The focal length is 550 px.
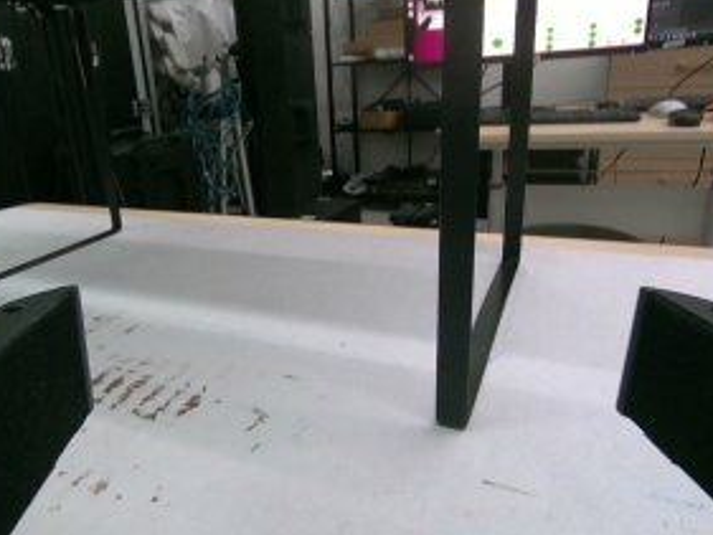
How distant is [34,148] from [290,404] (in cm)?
212.3

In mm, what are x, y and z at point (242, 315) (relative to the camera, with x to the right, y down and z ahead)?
(-69, 29, 324)

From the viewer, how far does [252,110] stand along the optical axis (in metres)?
2.490

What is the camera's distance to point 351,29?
10.665 ft

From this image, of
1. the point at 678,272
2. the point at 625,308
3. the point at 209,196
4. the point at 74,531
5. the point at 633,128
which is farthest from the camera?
the point at 209,196

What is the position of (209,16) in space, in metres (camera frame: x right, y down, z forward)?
(-0.724, -1.232, 2.646)

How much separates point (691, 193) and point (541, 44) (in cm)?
59.3

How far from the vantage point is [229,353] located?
28.0 cm

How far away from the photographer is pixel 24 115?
1894mm

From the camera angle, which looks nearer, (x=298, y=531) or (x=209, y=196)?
(x=298, y=531)

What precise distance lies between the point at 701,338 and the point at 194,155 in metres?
2.281

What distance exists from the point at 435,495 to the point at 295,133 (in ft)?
8.028

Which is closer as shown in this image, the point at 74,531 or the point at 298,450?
the point at 74,531

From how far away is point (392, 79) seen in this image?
3.249 m

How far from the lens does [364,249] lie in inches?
17.00

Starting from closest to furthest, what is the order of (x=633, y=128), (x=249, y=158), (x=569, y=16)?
(x=633, y=128) < (x=569, y=16) < (x=249, y=158)

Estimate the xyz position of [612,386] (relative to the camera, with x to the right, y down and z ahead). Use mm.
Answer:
(109, 51, 248)

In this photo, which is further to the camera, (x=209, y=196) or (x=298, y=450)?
(x=209, y=196)

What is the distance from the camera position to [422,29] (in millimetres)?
1571

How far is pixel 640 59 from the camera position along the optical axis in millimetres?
2177

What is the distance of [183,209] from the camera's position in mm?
2173

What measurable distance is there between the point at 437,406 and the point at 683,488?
0.083 metres

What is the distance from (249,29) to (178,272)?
2.261m
